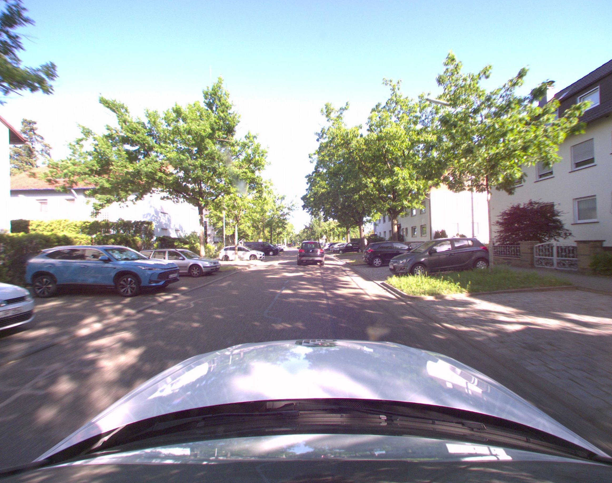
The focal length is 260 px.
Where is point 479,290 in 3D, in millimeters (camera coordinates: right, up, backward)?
(4616, -1298, -6709)

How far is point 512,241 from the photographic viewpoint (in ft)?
39.1

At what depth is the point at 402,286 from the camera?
25.9 feet

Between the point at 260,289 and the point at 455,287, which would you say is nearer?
the point at 455,287

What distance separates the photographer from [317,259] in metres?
16.4

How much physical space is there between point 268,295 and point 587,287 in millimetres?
8229

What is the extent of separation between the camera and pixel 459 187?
28.2ft

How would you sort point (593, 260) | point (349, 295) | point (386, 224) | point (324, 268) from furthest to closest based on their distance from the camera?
point (386, 224) → point (324, 268) → point (593, 260) → point (349, 295)

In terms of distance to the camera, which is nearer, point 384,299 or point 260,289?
point 384,299

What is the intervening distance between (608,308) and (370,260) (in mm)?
10555

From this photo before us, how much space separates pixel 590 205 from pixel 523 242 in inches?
230

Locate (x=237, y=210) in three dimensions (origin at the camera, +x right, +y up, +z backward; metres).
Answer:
(-5.99, 2.71, -22.70)

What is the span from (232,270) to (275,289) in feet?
24.8

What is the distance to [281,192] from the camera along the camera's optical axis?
4463cm

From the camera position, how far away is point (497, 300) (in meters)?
5.92

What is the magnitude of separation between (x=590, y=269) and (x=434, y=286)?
5.66 meters

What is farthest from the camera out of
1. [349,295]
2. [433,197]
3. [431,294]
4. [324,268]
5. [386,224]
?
[386,224]

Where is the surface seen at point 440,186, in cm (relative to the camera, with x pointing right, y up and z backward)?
(500, 202, -944)

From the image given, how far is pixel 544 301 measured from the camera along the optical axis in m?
5.51

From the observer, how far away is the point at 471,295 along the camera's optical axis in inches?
257

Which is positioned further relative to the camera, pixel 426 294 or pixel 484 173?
pixel 484 173

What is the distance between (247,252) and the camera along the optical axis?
25133 mm

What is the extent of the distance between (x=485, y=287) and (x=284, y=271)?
915 centimetres
